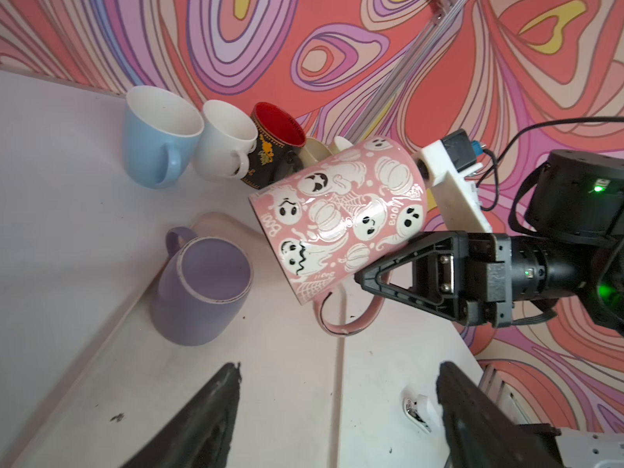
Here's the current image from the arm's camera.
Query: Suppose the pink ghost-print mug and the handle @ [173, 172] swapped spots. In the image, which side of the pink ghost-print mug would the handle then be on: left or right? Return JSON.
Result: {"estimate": "right"}
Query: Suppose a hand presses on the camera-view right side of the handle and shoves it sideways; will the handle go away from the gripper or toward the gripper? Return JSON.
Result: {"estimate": "away from the gripper"}
